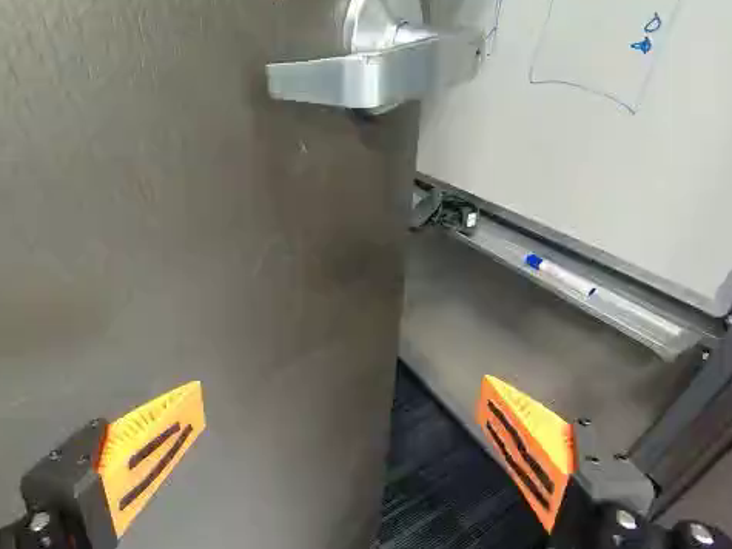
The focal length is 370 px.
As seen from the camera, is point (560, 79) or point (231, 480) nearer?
point (231, 480)

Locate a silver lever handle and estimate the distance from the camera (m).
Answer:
[369,71], 0.186 m

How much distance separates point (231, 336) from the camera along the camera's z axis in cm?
25.0

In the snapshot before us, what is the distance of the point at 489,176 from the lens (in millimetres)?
761

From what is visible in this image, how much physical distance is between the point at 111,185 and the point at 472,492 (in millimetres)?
1137

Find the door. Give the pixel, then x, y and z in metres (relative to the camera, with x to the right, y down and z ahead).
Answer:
[105,227], at (-0.120, -0.022, 0.162)

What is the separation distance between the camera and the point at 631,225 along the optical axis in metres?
0.576

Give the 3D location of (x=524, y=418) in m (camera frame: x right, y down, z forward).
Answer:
(0.062, 0.057, 0.146)

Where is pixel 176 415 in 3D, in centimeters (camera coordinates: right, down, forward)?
(-8.4, 6.2, 15.2)

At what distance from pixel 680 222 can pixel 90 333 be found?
26.05 inches

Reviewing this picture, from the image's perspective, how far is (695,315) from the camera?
54.0 centimetres

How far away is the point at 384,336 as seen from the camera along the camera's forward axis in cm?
46.8

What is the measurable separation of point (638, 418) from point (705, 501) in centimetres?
55.8

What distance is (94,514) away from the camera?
0.322 ft

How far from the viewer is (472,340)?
103.9cm

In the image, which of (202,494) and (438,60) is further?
(202,494)

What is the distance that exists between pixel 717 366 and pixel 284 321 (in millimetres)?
601

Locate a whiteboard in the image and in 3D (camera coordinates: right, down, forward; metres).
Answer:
(598, 40), at (0.314, -0.315, 0.547)

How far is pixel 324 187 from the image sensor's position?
27.9 centimetres

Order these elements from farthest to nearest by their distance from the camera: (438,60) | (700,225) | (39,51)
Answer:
(700,225) > (438,60) > (39,51)
